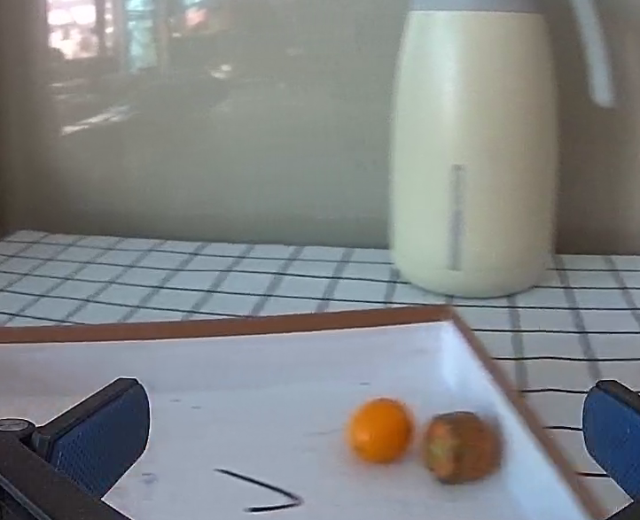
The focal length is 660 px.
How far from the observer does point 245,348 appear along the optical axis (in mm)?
376

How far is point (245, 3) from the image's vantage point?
609 mm

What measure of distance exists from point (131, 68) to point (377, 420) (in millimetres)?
494

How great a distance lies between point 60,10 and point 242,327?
1.570 ft

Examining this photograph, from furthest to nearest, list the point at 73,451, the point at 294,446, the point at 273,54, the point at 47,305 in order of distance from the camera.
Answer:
1. the point at 273,54
2. the point at 47,305
3. the point at 294,446
4. the point at 73,451

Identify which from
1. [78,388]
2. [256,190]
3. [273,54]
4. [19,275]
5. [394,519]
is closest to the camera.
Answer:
[394,519]

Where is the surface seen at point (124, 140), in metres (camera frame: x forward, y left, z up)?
(0.681, 0.210, 0.126)

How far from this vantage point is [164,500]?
292 millimetres

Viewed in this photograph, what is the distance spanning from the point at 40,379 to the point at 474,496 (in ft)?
0.828

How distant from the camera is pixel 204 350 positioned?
1.224ft

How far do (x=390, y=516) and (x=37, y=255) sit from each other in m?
0.480

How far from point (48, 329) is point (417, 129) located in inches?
11.60

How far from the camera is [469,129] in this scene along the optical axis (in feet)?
1.515

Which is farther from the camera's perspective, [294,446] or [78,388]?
[78,388]

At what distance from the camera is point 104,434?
11.6 centimetres

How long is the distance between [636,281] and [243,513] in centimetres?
39.1

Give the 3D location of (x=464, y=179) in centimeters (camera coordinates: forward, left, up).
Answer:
(47.0, -10.4, 5.8)

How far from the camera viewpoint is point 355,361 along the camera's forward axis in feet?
1.256

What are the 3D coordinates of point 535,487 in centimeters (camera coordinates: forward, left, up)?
(26.1, -9.1, -9.9)

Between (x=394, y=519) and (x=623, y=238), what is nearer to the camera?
(x=394, y=519)

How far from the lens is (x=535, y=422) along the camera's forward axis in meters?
0.275

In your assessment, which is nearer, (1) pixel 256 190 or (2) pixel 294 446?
(2) pixel 294 446

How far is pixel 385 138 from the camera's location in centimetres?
62.1
